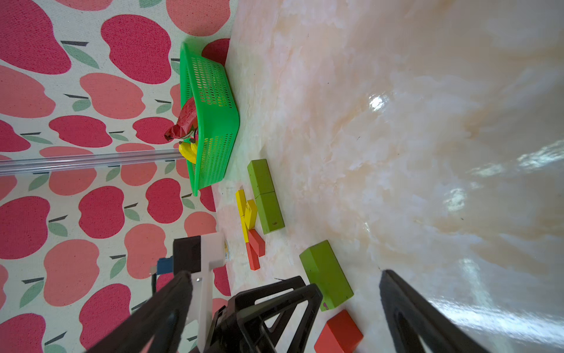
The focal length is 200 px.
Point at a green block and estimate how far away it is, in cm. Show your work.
Location: (320, 262)
Endpoints: (310, 283), (341, 268)
Apparent size = √((341 − 310)² + (283 − 268)²) = 34 px
True size ≈ 3.9 cm
Distance from the camera = focal length × true size ÷ apparent size = 200 × 3.9 ÷ 34 = 22.9 cm
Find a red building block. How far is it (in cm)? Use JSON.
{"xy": [341, 336], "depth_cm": 20.9}
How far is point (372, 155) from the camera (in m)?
0.18
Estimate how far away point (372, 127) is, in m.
0.18
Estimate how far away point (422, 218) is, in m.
0.15
